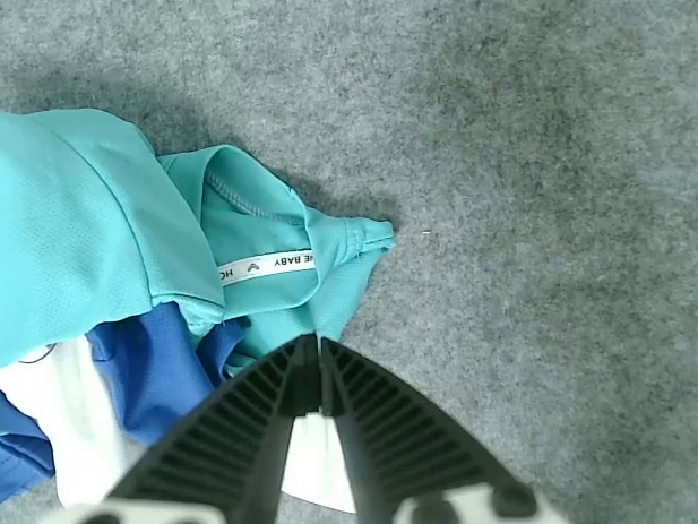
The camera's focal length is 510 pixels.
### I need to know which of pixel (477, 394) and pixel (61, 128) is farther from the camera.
pixel (477, 394)

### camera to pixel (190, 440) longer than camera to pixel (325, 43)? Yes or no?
No.

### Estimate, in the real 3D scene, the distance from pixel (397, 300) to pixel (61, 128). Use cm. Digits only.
16.8

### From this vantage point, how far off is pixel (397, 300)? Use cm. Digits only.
26.1

